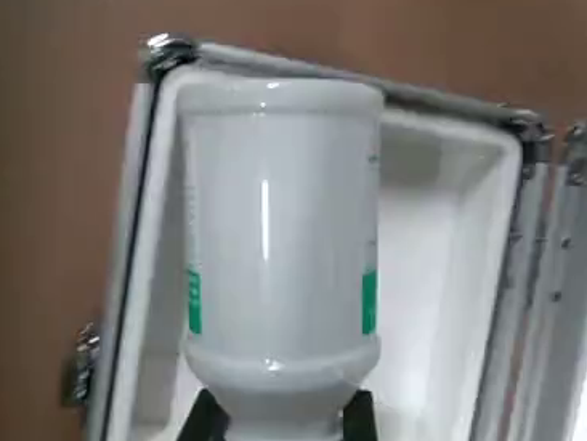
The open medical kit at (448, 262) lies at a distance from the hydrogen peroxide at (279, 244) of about 171 mm.
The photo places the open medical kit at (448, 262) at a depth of 278 mm.
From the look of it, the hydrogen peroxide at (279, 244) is 124 mm from the camera.
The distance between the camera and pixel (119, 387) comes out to 224 mm.
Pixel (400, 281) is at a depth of 276 mm.
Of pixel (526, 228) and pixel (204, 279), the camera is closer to pixel (204, 279).
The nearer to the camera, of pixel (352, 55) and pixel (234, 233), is pixel (234, 233).
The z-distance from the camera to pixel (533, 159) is 246 mm.
